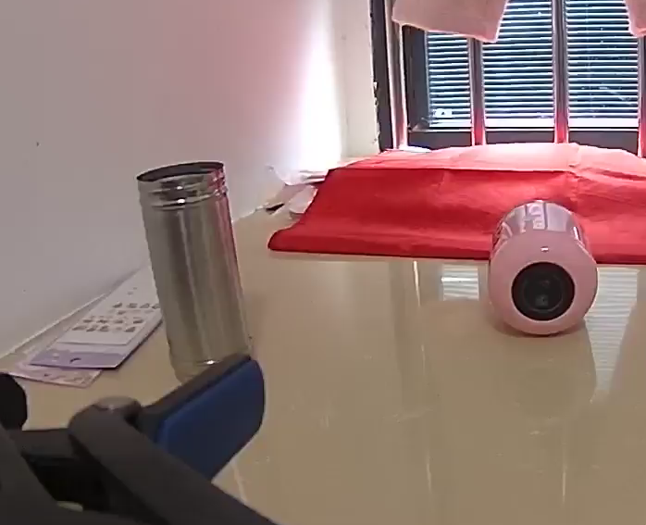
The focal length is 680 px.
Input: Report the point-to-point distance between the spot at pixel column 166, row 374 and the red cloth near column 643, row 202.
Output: It comes to 542 millimetres.
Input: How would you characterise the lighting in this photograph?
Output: Bright daylight enters from the window at the back, leaving the nearby wall partly overexposed.
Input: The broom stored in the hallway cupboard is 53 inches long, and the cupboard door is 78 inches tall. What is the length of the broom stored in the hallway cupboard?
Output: 53 inches
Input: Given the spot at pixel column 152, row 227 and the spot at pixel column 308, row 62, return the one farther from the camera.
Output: The spot at pixel column 308, row 62.
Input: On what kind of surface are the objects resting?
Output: They are resting on a glossy, beige surface that shows reflections.
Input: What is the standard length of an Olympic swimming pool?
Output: 50 metres
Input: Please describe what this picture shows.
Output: A dark gripper with a blue pad reaches towards an open metal cylinder on a shiny beige surface, with a pink cylindrical object lying on its side, some printed cards, a red cloth and a barred window beyond.
